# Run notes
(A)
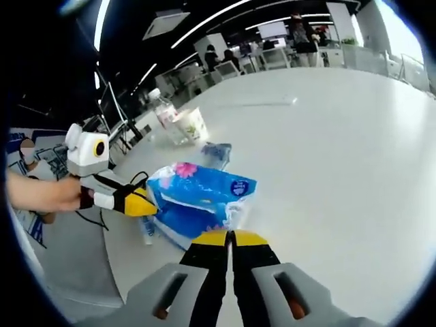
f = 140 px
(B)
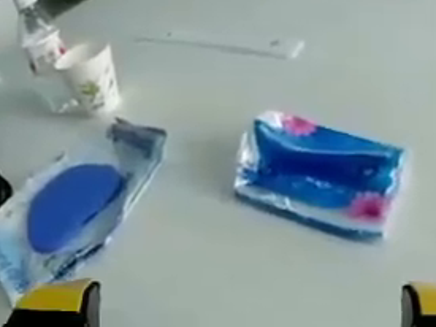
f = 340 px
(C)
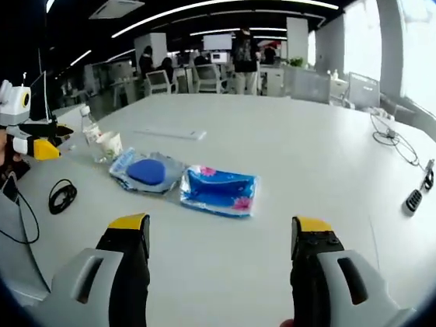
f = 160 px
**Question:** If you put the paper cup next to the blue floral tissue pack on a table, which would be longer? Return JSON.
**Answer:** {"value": "blue floral tissue pack"}

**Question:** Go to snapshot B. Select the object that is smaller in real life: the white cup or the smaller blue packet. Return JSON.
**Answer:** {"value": "white cup"}

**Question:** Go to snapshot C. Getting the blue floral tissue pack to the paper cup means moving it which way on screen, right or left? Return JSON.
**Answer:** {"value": "left"}

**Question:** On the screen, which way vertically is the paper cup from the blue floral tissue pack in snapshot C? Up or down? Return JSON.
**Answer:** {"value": "up"}

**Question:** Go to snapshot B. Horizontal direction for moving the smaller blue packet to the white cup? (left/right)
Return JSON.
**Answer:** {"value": "left"}

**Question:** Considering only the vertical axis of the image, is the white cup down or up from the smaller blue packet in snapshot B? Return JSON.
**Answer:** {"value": "up"}

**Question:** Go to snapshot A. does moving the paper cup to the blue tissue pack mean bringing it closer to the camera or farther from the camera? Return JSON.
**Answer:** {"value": "closer"}

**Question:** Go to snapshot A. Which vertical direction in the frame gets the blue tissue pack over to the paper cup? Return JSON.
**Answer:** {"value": "up"}

